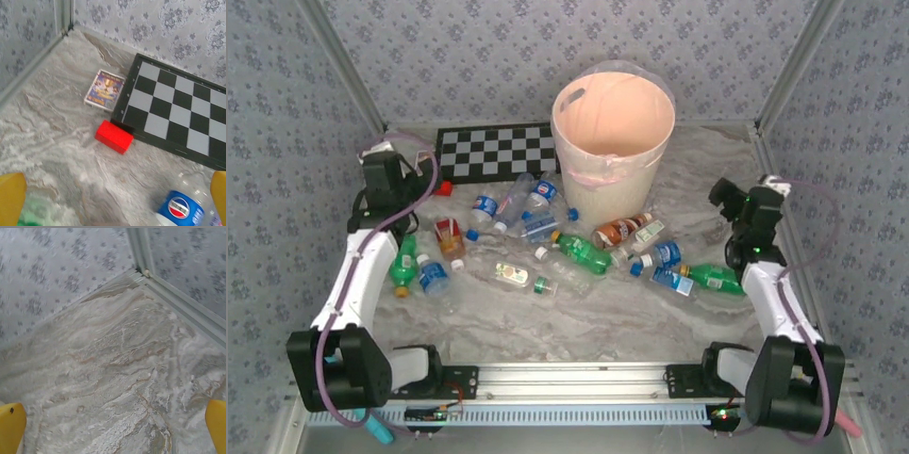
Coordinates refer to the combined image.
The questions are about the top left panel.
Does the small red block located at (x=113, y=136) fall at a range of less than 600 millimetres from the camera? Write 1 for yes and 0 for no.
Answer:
1
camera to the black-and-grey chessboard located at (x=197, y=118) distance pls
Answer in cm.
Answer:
35.1 centimetres
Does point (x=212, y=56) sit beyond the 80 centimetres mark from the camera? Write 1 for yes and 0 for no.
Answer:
0
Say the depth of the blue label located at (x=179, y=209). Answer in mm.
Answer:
250 millimetres
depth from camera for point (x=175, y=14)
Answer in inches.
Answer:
15.5 inches
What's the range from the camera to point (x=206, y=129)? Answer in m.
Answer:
0.342 metres
